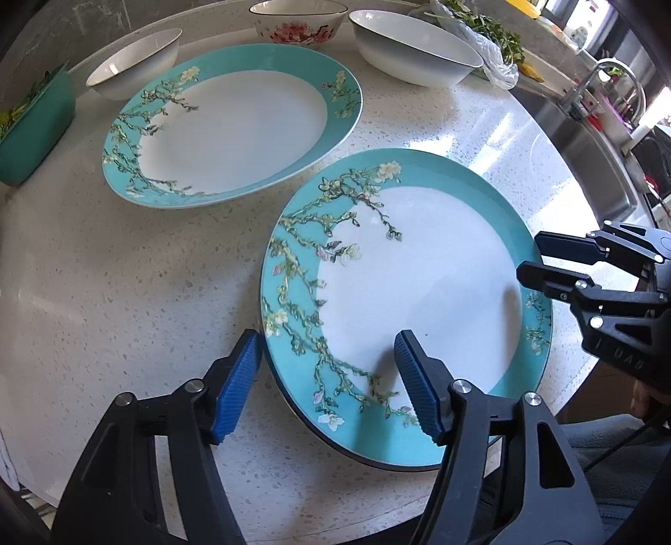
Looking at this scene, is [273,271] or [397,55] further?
[397,55]

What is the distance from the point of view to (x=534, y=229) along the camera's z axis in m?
0.204

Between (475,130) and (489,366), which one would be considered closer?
(489,366)

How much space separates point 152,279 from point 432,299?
184 millimetres

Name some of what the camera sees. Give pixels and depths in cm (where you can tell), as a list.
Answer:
- large white bowl (414, 50)
- floral bowl (299, 25)
- teal blossom plate (420, 284): 15.1 cm
- green container (33, 126)
- small white bowl (134, 62)
- sink (586, 138)

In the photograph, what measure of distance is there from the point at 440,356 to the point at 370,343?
45mm

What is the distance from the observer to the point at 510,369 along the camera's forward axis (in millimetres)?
139

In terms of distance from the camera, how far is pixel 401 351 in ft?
0.367

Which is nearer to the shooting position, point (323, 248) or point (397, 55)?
point (323, 248)

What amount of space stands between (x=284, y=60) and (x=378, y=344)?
286mm

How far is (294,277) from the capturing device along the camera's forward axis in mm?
134

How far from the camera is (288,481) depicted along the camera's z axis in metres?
0.116

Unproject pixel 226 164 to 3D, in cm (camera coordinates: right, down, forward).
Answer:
(-7.8, -8.4, 17.5)

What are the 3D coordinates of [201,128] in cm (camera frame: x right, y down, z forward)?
(-11.5, -13.2, 18.7)

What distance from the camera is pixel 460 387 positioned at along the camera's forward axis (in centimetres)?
7.1

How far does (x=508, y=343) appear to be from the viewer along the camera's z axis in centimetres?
14.8

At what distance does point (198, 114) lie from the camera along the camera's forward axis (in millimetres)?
193

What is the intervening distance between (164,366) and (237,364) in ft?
0.277
